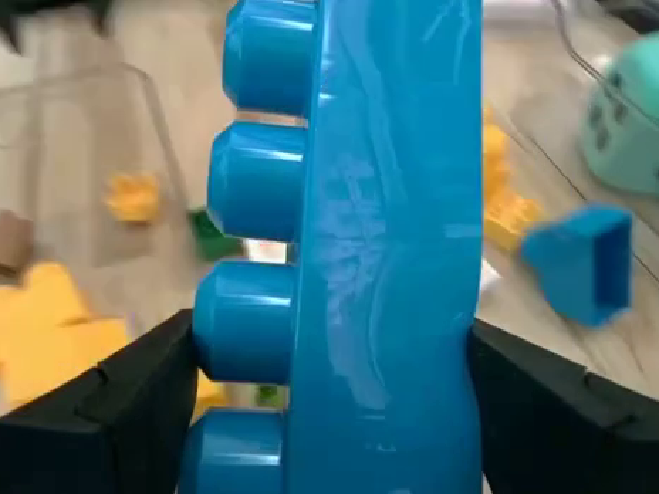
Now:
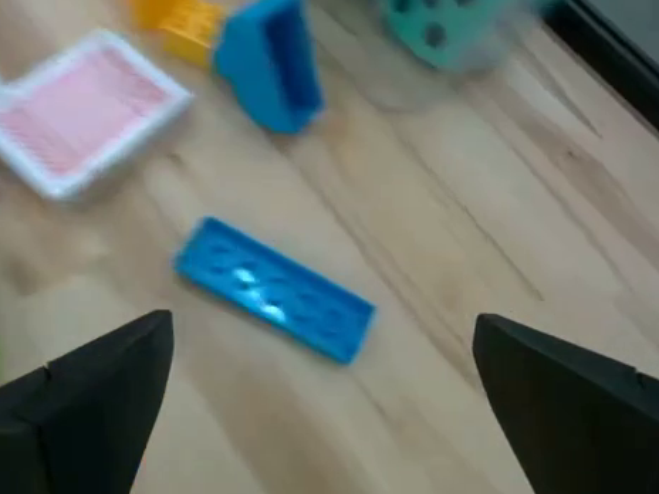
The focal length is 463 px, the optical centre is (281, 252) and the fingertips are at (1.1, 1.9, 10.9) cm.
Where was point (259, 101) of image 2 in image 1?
[565, 295]
